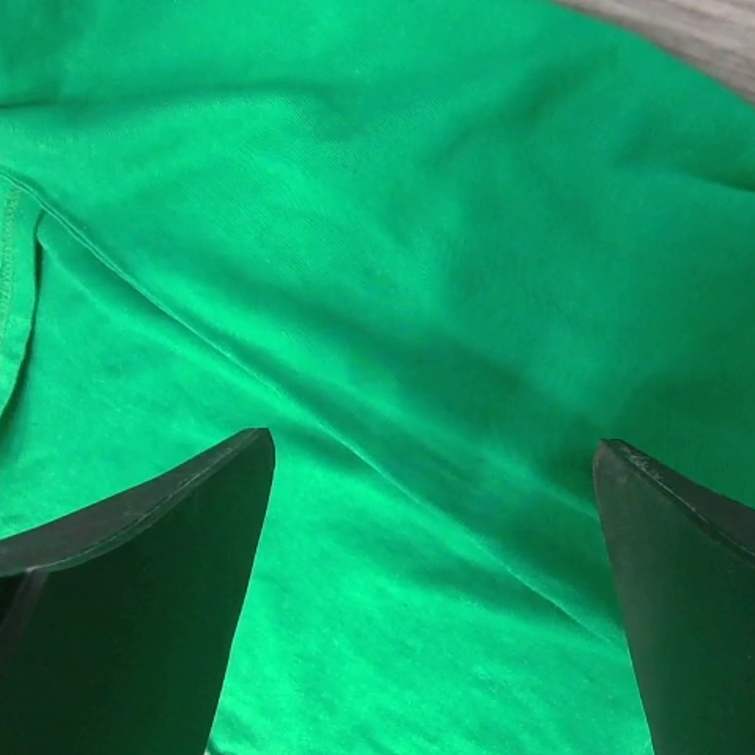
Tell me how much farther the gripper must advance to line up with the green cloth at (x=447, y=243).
5 centimeters.
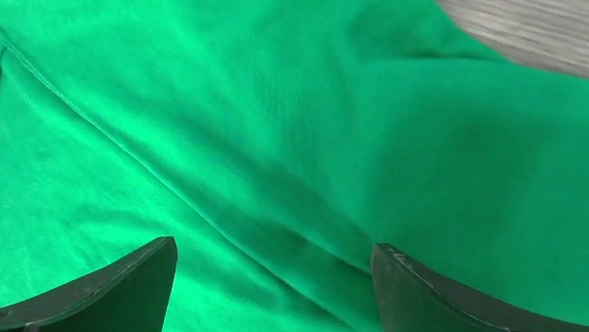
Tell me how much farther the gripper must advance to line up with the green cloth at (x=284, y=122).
5 centimeters.
